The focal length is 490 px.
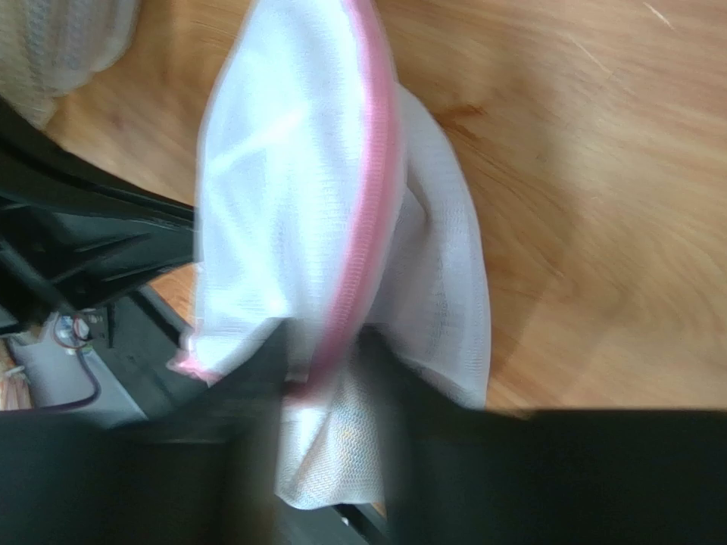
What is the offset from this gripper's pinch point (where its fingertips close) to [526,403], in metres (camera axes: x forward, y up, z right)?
(0.035, -0.032, 0.071)

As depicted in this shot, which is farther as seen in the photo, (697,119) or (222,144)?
(222,144)

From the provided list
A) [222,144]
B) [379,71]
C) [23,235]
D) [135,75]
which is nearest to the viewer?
[379,71]

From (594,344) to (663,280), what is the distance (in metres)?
0.030

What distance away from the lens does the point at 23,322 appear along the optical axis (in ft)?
0.687

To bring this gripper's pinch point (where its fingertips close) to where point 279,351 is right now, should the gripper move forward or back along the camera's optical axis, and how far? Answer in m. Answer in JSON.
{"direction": "back", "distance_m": 0.035}

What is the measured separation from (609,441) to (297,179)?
0.358 feet

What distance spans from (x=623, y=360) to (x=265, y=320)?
0.112 metres

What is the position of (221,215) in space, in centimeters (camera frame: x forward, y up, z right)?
(16.4, 2.0, -4.9)

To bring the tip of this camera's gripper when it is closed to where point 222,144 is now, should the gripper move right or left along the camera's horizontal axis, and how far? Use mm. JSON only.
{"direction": "left", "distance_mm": 38}

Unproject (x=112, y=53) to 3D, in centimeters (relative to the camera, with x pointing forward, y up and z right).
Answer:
(27.9, 13.1, -14.9)

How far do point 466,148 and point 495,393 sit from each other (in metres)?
0.093

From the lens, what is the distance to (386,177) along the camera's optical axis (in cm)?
11.5

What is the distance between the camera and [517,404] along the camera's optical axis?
0.187 metres

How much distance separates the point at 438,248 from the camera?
0.145 metres

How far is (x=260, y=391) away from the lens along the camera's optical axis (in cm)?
8.9

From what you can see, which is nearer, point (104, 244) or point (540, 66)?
point (540, 66)

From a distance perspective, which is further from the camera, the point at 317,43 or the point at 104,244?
the point at 104,244

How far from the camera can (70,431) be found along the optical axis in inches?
1.28

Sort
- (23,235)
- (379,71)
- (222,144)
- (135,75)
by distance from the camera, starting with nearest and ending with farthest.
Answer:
(379,71), (222,144), (23,235), (135,75)

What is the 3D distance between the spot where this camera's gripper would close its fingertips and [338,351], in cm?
2.9

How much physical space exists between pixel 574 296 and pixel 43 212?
0.212 m

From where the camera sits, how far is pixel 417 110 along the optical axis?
0.156 metres

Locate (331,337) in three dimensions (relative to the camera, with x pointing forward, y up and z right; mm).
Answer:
(119, -16, -8)

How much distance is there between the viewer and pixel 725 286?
13.5 centimetres

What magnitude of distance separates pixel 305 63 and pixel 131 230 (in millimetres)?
127

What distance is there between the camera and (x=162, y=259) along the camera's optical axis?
0.231 metres
